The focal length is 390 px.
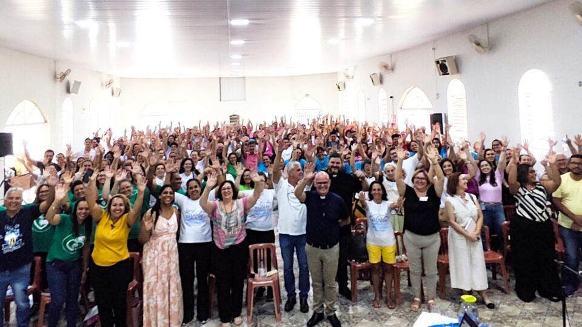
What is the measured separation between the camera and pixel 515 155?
4.36 metres

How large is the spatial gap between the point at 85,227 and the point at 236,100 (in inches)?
603

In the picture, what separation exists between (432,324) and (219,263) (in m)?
1.98

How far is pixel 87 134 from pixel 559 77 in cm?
1272

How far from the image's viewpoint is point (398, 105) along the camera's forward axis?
39.2 feet

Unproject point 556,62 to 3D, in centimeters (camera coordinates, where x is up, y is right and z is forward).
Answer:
(158, 415, 611)

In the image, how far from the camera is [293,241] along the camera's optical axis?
400 centimetres

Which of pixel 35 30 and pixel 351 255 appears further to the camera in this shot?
pixel 35 30

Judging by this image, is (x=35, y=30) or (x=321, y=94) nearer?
(x=35, y=30)

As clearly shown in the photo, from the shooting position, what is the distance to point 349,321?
3.84 m

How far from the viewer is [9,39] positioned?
23.9 feet

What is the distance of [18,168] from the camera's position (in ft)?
29.1

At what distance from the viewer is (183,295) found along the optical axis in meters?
3.82

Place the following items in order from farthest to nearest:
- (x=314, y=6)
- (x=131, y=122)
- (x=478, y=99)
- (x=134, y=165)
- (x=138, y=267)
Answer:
(x=131, y=122), (x=478, y=99), (x=314, y=6), (x=134, y=165), (x=138, y=267)

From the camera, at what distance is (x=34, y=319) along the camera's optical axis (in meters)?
3.97

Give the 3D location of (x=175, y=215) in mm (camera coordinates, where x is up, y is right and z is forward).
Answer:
(-480, -1071, 3623)

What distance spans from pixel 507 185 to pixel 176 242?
3.94m

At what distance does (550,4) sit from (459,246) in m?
4.61

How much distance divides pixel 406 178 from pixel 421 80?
19.1 ft

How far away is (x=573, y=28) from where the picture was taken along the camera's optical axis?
573 cm

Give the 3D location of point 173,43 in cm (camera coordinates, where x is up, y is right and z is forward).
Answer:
(253, -246, 821)

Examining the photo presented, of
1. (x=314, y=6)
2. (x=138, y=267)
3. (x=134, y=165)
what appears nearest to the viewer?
(x=138, y=267)

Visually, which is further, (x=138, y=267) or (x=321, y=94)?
(x=321, y=94)
